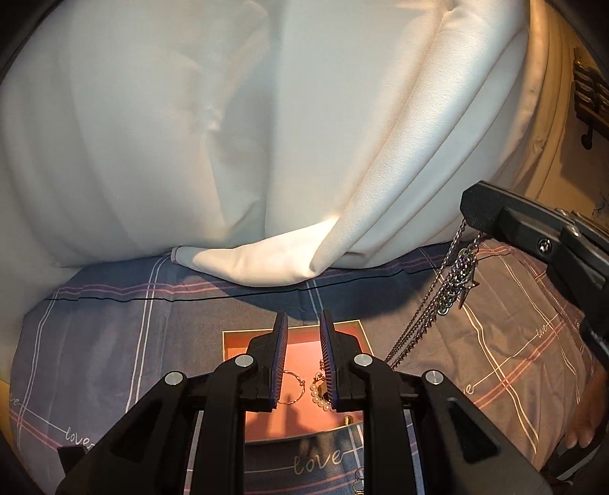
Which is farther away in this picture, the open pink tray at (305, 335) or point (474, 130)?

the open pink tray at (305, 335)

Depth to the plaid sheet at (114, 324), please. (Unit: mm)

about 304mm

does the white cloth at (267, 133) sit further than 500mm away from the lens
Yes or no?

no

